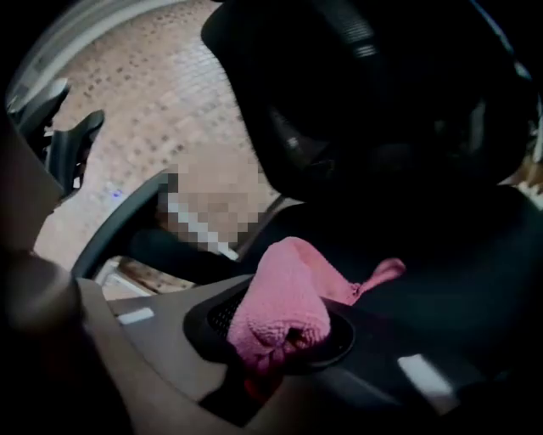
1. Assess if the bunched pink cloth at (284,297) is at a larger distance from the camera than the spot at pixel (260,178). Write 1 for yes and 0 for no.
0
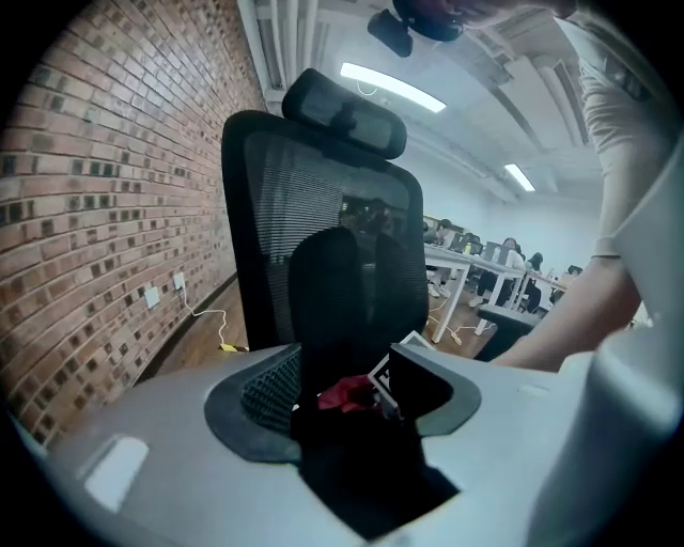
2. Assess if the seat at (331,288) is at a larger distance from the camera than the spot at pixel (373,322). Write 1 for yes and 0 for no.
0
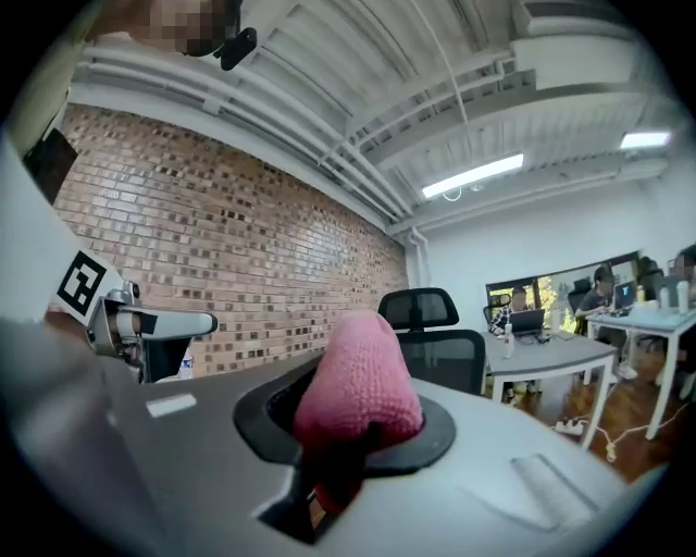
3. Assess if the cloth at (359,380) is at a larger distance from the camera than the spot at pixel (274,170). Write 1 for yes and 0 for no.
0
